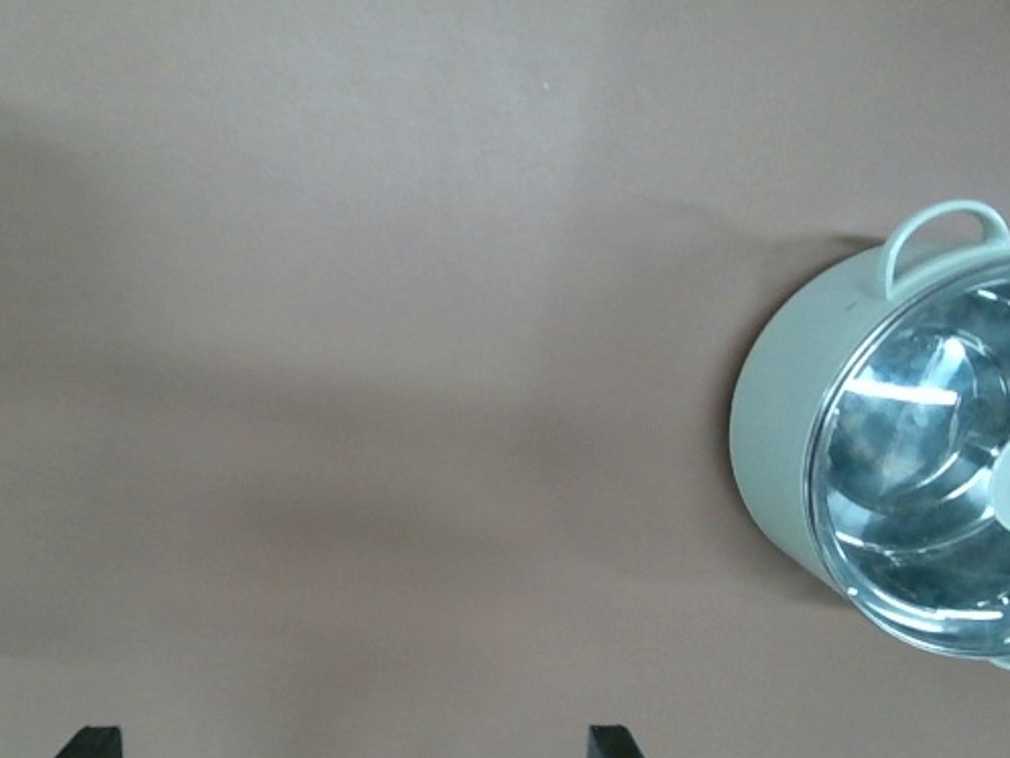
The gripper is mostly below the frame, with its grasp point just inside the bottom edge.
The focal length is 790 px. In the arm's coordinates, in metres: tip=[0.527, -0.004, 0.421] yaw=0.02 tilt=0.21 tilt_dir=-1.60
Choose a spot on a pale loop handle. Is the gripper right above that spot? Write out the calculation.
Pale loop handle: at (891, 283)
Going straight down, the gripper lands at: (396, 359)
Error right in the image ≈ 0.283 m
Error up in the image ≈ 0.059 m
Image right, in the arm's axes = (cos(yaw), sin(yaw)) = (cos(0.02), sin(0.02)) = (1.000, 0.020)
Image up, in the arm's axes = (-sin(yaw), cos(yaw)) = (-0.020, 1.000)
Move = error right * image right + error up * image up = 0.283 * (1.000, 0.020) + 0.059 * (-0.020, 1.000) = (0.282, 0.065) m
New position = tip + move = (0.527, -0.004) + (0.282, 0.065) = (0.809, 0.061) m
Length of the move = sqrt(0.282^2 + 0.065^2) = 0.289 m
Lined up (within 0.02 m)? 0.289 >= 0.02, so no
